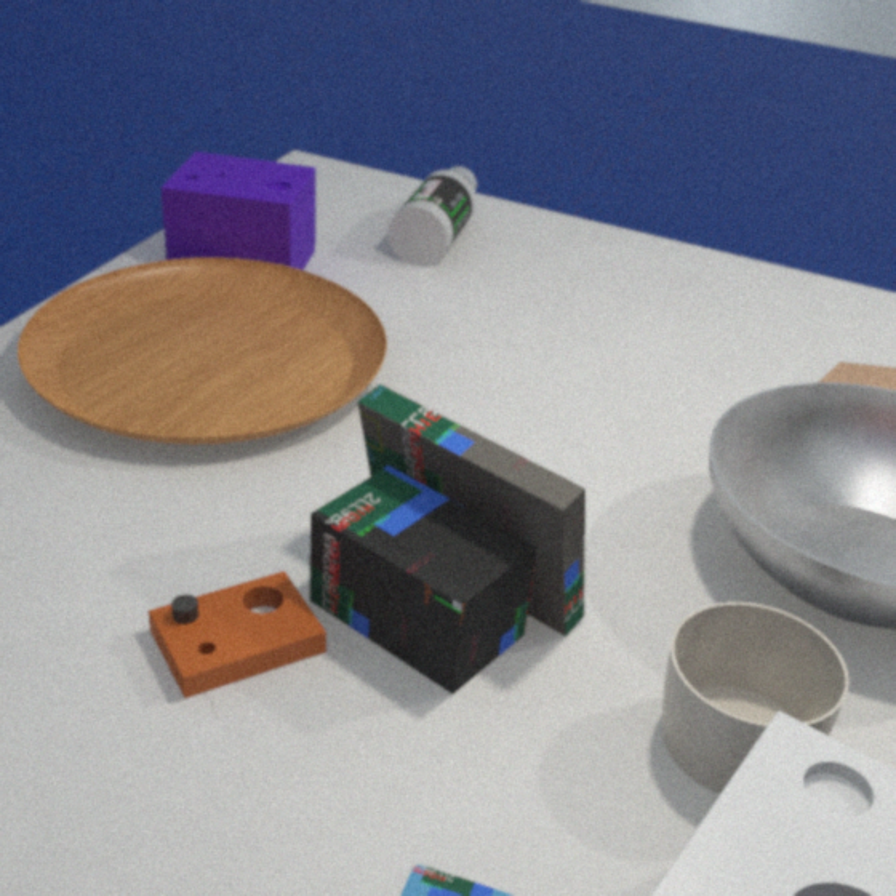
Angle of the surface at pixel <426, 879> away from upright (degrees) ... 90
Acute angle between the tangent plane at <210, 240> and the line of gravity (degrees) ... 0
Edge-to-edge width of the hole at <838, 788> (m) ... 0.027
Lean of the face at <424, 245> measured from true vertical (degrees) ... 0
